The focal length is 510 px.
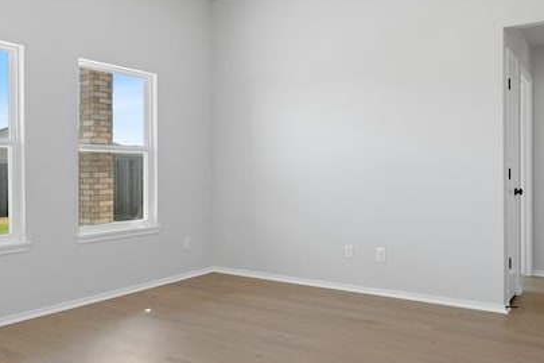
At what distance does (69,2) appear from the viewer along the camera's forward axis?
411 centimetres

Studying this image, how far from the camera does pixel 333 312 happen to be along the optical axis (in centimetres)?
410

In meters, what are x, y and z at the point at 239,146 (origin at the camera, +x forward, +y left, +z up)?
(5.55, 0.37, 0.39)

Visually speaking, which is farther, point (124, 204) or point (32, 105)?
point (124, 204)

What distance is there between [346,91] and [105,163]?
7.76 feet

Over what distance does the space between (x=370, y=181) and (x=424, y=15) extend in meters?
1.53

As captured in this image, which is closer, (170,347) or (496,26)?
(170,347)

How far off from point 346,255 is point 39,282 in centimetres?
269

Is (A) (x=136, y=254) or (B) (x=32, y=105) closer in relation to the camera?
(B) (x=32, y=105)

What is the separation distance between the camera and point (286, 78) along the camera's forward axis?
5.21 meters

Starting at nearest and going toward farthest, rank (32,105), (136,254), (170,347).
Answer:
(170,347)
(32,105)
(136,254)

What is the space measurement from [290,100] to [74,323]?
2883mm

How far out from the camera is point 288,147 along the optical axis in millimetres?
5215

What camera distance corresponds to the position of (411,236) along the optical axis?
453 centimetres

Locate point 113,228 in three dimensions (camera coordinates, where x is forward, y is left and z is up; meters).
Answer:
(4.67, 1.47, -0.43)

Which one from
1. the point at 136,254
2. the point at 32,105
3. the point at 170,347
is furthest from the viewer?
the point at 136,254

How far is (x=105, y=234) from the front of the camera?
449cm

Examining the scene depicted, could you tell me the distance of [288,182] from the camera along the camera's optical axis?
522 cm

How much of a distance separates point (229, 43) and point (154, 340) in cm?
340

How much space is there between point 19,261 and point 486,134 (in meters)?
3.79

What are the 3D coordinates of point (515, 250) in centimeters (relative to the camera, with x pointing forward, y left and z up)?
(461, -216, -61)

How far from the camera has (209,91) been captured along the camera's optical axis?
18.7 feet

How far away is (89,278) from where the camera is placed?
14.2ft
